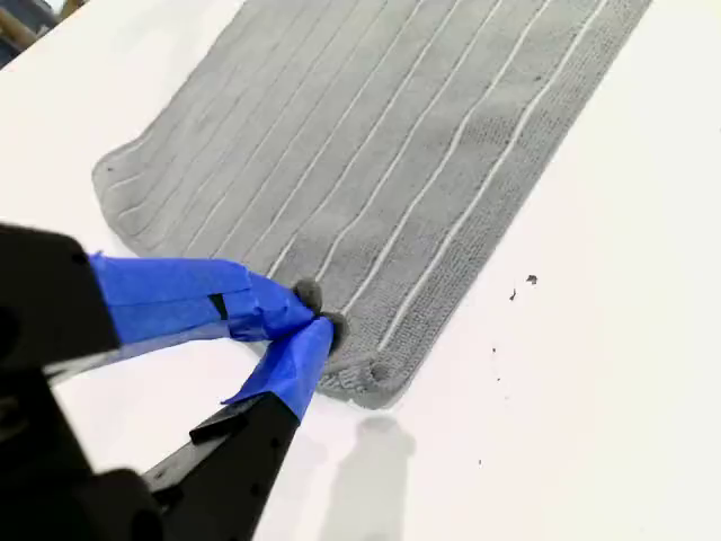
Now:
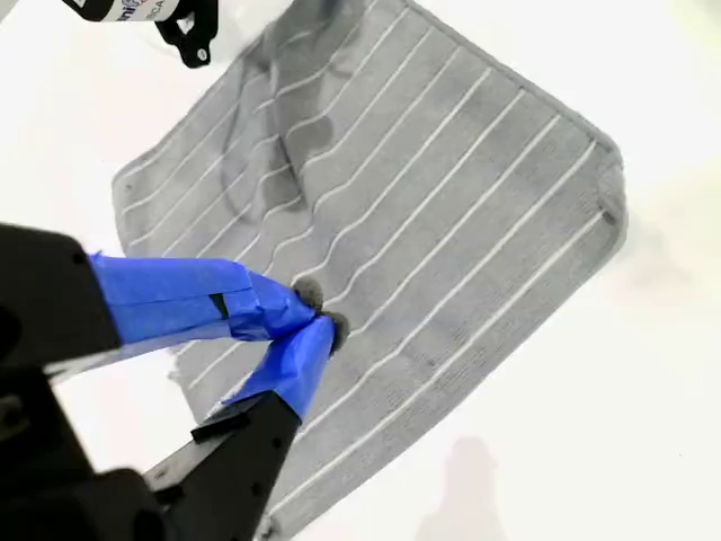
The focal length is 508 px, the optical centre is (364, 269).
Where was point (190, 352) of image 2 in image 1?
[214, 236]
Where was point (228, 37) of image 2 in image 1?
out of view
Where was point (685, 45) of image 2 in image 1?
out of view
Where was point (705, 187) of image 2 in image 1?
out of view
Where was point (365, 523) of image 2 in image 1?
out of view
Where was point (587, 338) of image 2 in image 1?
out of view
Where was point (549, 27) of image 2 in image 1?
out of view
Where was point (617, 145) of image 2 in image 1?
out of view
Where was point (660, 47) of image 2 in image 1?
out of view
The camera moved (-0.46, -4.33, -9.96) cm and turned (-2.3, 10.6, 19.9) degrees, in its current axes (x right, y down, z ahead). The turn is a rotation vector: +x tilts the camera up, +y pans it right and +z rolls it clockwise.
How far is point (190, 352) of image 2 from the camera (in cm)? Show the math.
Match in image 1: (214, 236)
Lens distortion: small
Corrected for the turn = (214, 236) rotated by (2.3, -10.6, -19.9) degrees = (100, 287)
Shift in x = 100 - 190 = -90 px
Pixels from centre = 100 - 364 = -264 px
Depth = (focal length × move right - pixels from centre × move ahead) / shift = (508 × (-0.46) - (-264) × (-9.96)) / (-90) = (-233.68 - 2629.44) / (-90) = -2863.12 / (-90) = 31.8 cm
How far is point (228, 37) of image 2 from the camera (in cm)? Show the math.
Match in image 1: out of view, so can't triangulate
Depth by eye ≈ 34.6 cm
